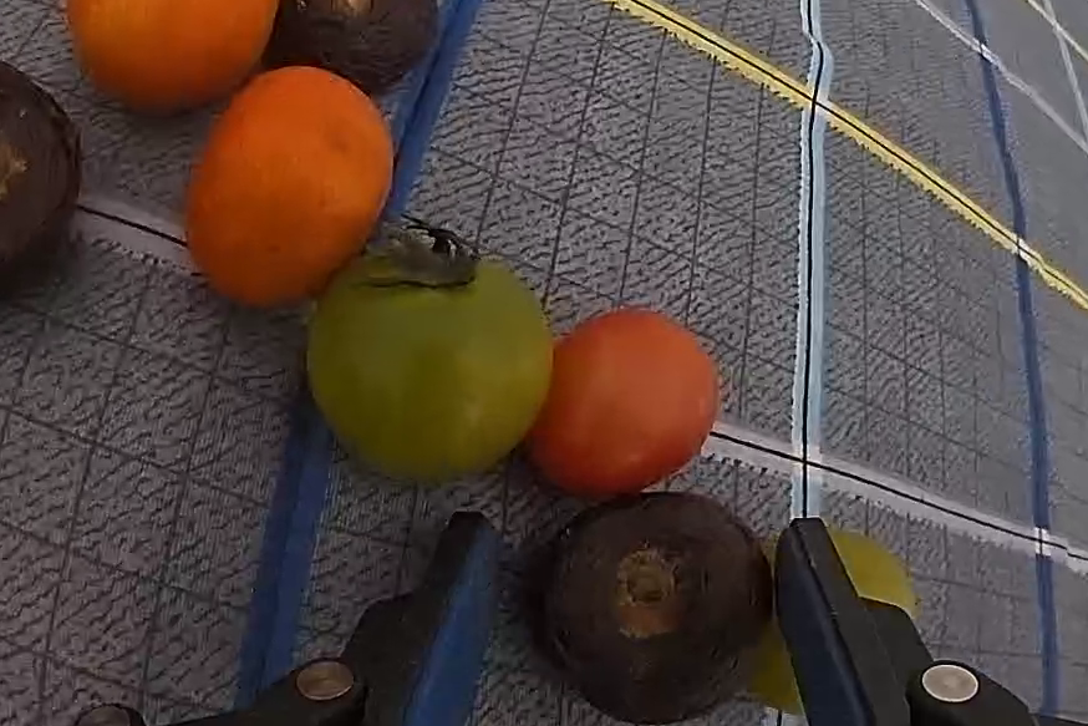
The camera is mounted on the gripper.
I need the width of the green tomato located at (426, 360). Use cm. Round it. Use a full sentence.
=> For the green tomato located at (426, 360), the width is 4 cm.
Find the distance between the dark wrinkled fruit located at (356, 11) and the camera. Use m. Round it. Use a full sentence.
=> Seen from the camera, the dark wrinkled fruit located at (356, 11) lies at a depth of 0.13 m.
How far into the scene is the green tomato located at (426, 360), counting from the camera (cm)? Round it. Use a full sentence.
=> From where the picture was taken, the green tomato located at (426, 360) is about 11 cm away.
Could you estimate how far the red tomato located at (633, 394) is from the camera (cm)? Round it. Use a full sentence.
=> From the viewpoint of this photo, the red tomato located at (633, 394) is 12 cm away.
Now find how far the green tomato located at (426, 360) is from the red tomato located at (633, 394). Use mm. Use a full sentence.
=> The Euclidean distance from the red tomato located at (633, 394) to the green tomato located at (426, 360) measures 34 mm.
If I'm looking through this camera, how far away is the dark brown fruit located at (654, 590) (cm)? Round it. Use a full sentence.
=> The dark brown fruit located at (654, 590) is at a depth of 12 cm.
